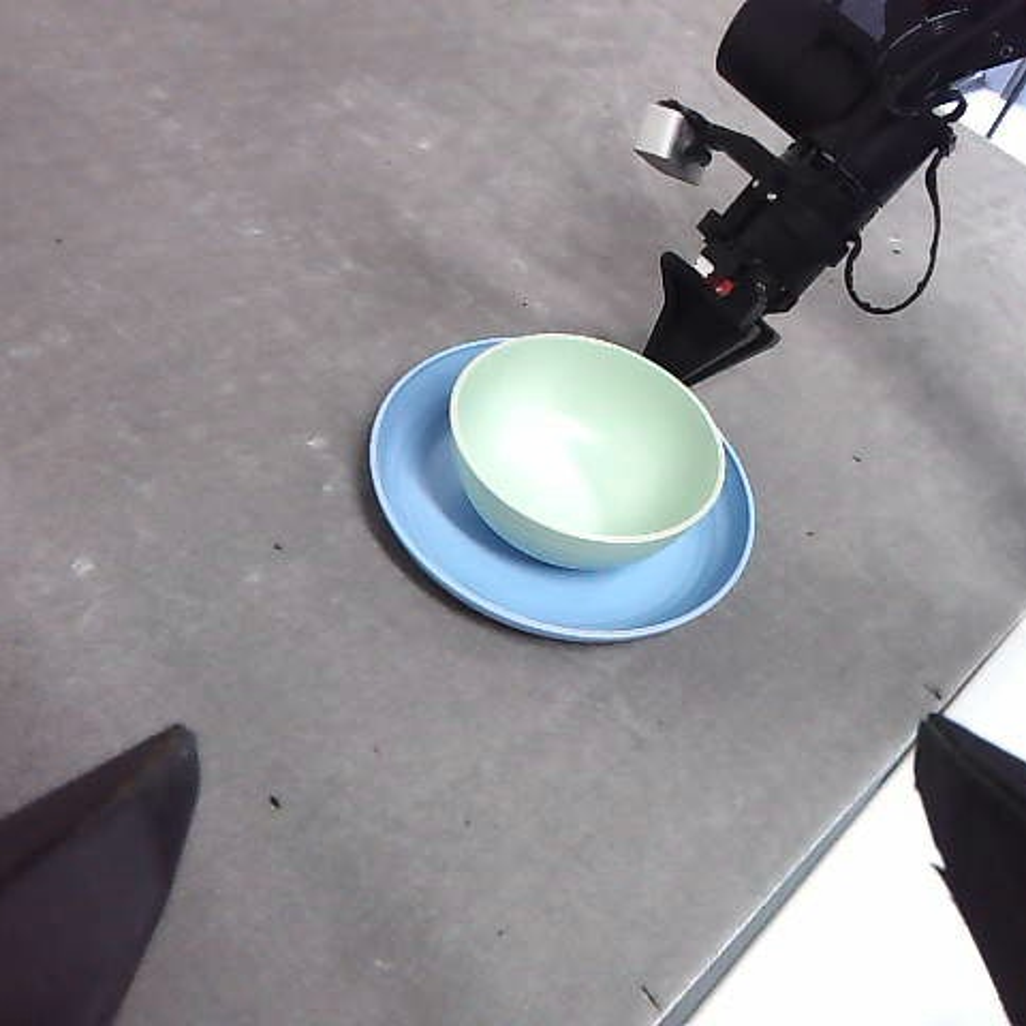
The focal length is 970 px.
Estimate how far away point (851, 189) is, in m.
0.47
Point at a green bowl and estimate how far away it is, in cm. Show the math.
Pixel: (591, 454)
Edge pixels: (456, 451), (723, 451)
Span in the image = 723 - 456 = 267 px
Real span ≈ 13.6 cm
Distance from the camera = focal length · real span / span in the image = 970 · 13.6 / 267 = 49.4 cm
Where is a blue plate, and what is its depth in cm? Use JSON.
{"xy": [653, 597], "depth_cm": 47.0}
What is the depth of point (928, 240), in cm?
79.0
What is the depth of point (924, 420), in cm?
63.4
